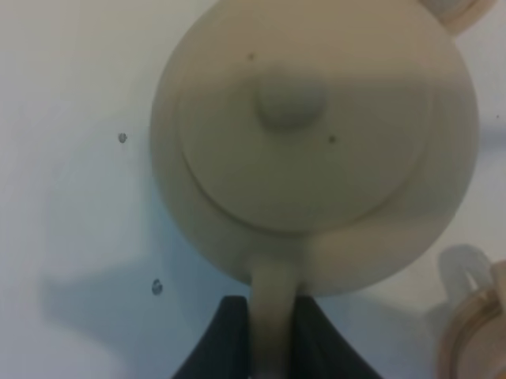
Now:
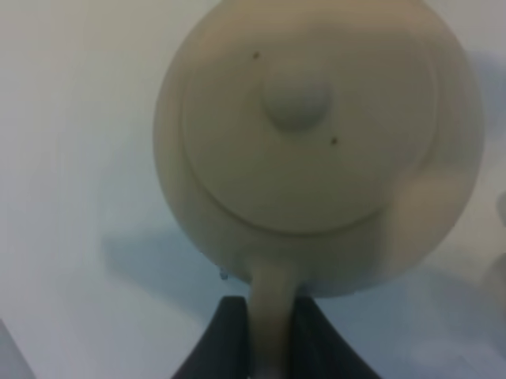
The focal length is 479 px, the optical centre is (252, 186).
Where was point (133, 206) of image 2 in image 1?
[67, 189]
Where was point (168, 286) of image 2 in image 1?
[87, 281]
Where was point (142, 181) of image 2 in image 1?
[84, 164]
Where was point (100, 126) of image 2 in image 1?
[49, 98]
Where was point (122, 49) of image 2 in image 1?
[93, 24]
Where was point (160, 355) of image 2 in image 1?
[60, 356]
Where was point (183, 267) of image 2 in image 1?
[109, 263]
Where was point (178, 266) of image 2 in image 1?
[103, 261]
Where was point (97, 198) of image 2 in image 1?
[28, 174]
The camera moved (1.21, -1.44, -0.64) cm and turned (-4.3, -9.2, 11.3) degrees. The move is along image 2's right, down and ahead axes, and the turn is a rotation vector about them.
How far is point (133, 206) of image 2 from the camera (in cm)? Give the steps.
Match in image 1: (67, 189)
Lens distortion: small
With the camera's turn undone = (67, 189) rotated by (4.3, 9.2, -11.3) degrees = (151, 181)
Shift in y = 181 − 206 = -25 px
Pixels from centre = 181 − 186 = -5 px
Depth = (focal length × move down − pixels from centre × move ahead) / shift = (479 × (-1.44) − (-5) × (-0.64)) / (-25) = (-689.76 − 3.2) / (-25) = -692.96 / (-25) = 27.7 cm
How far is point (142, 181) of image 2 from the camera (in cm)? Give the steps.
Match in image 1: (84, 164)
Lens distortion: small
With the camera's turn undone = (84, 164) rotated by (4.3, 9.2, -11.3) degrees = (161, 154)
Shift in y = 154 − 181 = -27 px
Pixels from centre = 154 − 186 = -32 px
Depth = (focal length × move down − pixels from centre × move ahead) / shift = (479 × (-1.44) − (-32) × (-0.64)) / (-27) = (-689.76 − 20.48) / (-27) = -710.24 / (-27) = 26.3 cm
